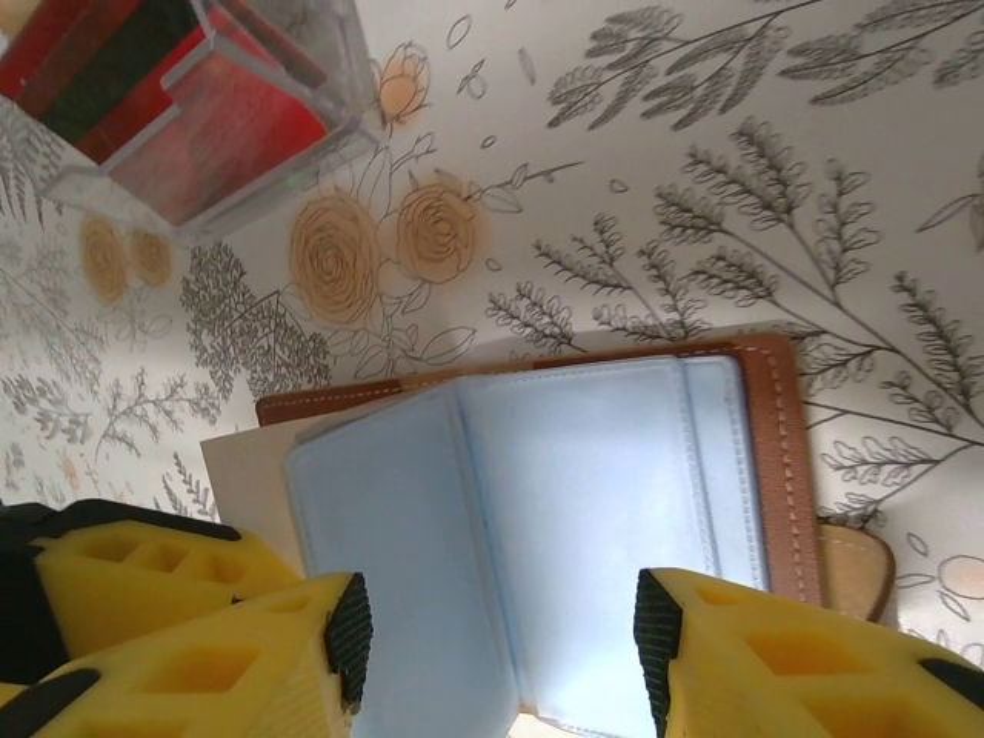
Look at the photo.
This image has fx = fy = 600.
jaw tips to the small brown leather-look card holder at (763, 354) forward along the gripper's pointing direction	4.2 cm.
the small brown leather-look card holder at (763, 354) sideways correction	Right: 5.4 cm.
the small brown leather-look card holder at (763, 354) vertical misalignment, end effector frame	Up: 2.3 cm.
